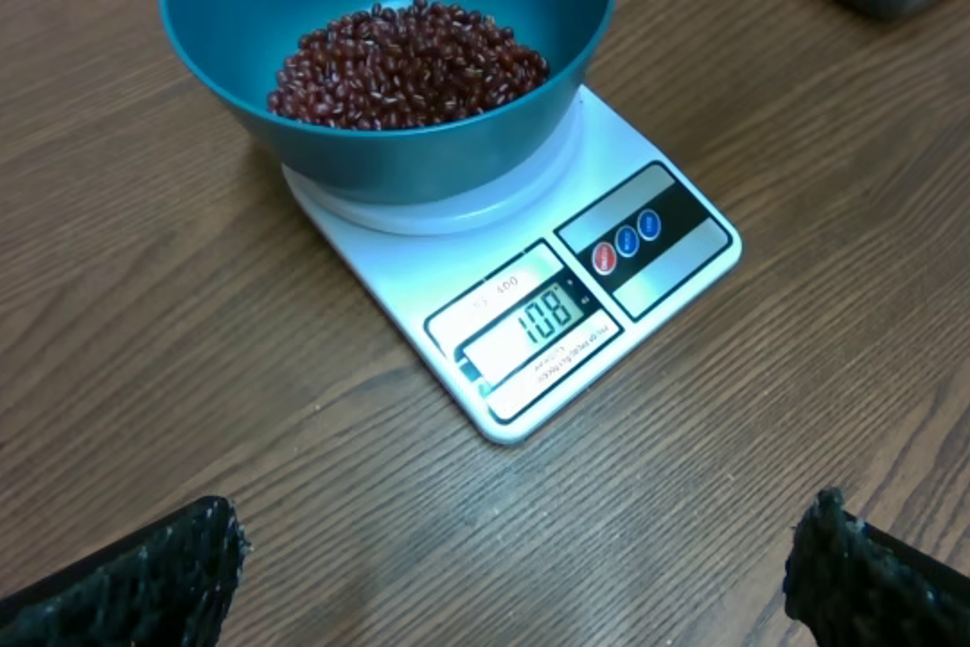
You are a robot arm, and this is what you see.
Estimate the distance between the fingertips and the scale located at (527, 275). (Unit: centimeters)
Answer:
My estimate: 16.9 centimeters.
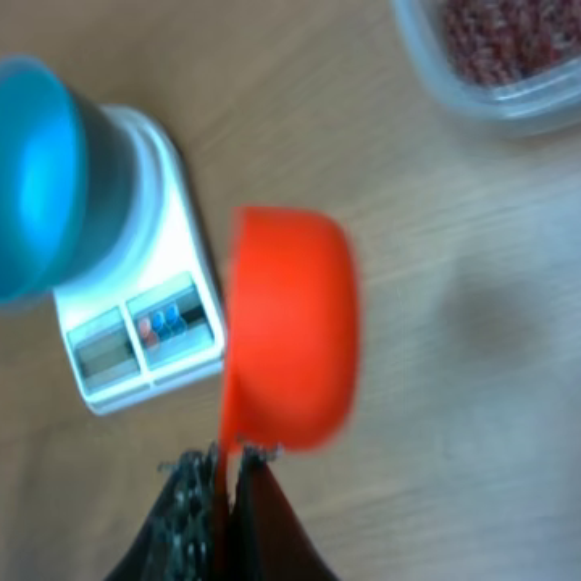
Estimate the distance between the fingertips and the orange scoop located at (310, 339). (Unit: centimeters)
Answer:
My estimate: 2.9 centimeters.
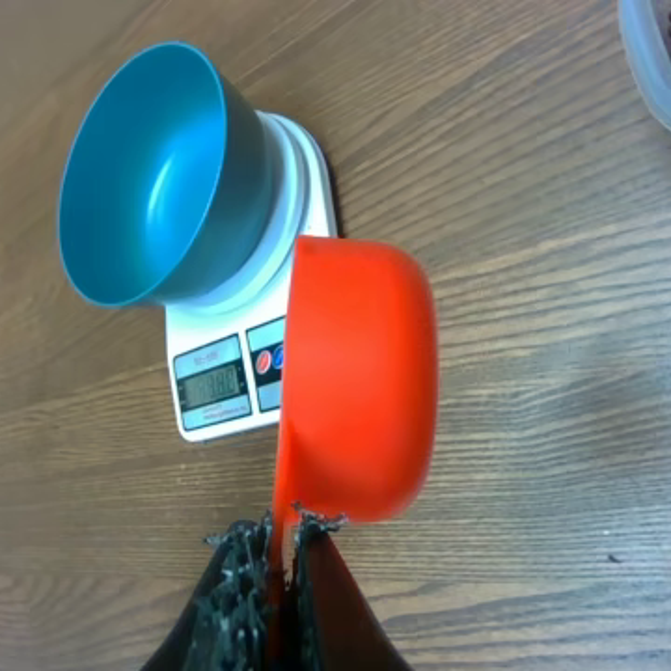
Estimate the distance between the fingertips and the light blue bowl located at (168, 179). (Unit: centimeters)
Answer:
My estimate: 38.9 centimeters.
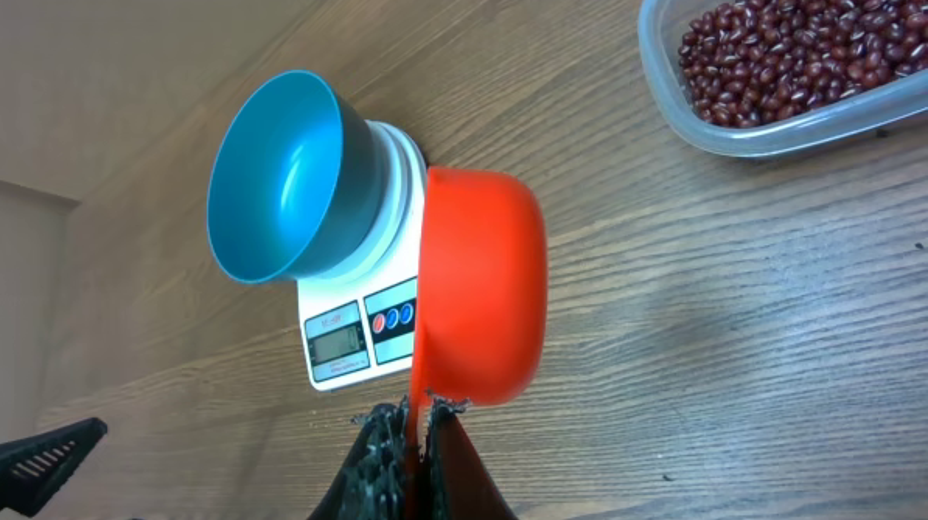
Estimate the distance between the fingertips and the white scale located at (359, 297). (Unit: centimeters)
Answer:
My estimate: 31.7 centimeters.
